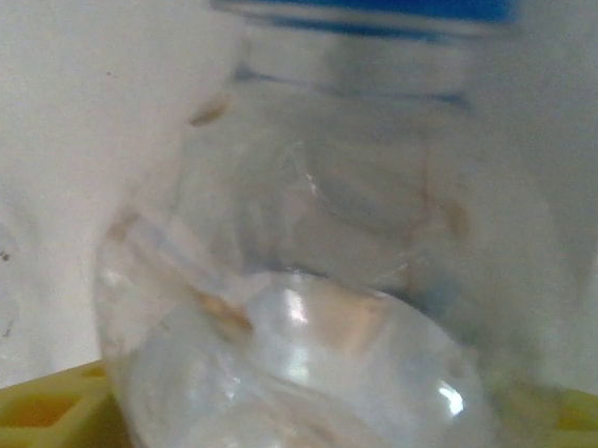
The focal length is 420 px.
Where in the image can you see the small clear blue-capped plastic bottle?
(323, 288)

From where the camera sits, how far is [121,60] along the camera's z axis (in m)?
0.084

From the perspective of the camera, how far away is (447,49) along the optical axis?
0.216 ft

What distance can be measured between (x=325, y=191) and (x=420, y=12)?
33 mm

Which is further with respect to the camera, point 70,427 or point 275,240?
point 275,240

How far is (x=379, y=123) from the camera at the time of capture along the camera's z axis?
0.069 meters

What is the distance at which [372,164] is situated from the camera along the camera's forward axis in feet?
0.234

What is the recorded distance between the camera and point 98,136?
0.095 metres

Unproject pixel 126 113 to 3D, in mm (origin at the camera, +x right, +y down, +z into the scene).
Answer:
(-38, -24, 90)

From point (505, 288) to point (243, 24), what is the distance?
0.225 ft

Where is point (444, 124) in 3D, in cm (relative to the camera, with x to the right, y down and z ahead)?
(2.4, -1.6, 6.9)

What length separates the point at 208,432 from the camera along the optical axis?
5.5cm

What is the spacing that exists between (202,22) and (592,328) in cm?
9.4

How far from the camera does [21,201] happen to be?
11.5 cm

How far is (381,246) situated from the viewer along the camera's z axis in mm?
78

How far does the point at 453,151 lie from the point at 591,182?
2.3 cm
